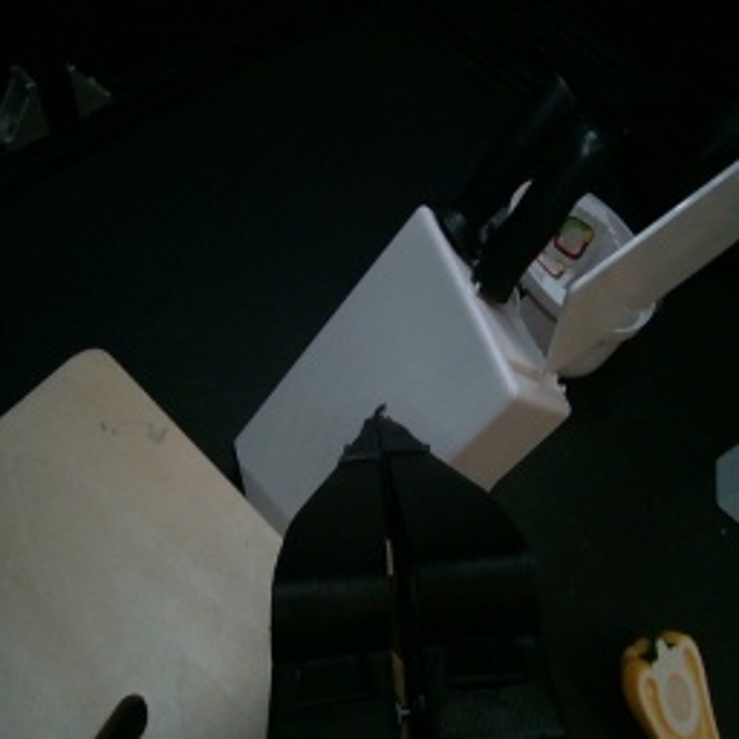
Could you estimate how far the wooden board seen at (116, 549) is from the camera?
123mm
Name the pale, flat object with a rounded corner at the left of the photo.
A wooden cutting board
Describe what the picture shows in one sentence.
A black gripper is over a dark surface with a white knife block holding black-handled items, a pale wooden board, a white container and a yellow object.
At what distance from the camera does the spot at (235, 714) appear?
115mm
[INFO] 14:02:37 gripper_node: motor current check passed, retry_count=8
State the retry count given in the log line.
The retry count is 8.
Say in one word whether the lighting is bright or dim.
Dim
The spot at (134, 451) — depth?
135mm
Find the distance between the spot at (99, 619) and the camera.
115mm
